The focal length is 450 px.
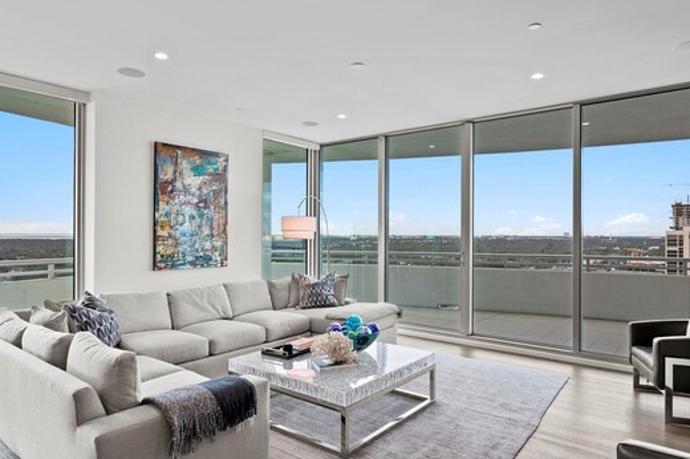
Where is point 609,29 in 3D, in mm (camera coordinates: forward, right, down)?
(2899, 1750, -1320)

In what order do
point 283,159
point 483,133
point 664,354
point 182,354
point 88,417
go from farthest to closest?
1. point 283,159
2. point 483,133
3. point 182,354
4. point 664,354
5. point 88,417

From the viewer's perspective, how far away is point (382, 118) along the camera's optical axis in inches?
215

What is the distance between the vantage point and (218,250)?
5.52 m

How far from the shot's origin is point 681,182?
13.9 ft

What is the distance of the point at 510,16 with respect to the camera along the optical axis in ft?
9.01

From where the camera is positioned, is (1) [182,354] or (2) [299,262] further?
(2) [299,262]

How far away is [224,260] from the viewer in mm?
5608

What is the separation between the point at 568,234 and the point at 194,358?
13.3 feet

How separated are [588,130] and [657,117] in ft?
2.06

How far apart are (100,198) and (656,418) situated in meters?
5.16

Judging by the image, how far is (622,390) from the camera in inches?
153

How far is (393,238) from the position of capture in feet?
21.3

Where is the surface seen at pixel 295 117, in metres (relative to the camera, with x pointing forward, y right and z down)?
(5.42, -0.59, -1.35)

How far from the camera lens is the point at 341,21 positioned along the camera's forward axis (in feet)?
9.45

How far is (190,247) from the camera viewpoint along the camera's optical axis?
17.2ft

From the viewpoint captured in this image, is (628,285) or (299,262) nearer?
(628,285)

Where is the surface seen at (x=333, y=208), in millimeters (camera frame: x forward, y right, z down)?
(7105, -171, -326)

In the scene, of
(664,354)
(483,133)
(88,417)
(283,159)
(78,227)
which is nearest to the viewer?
(88,417)

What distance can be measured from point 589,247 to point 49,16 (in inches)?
202

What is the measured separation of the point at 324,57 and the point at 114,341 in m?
2.71

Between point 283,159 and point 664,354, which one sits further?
point 283,159

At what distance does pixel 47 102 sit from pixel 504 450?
4971 mm
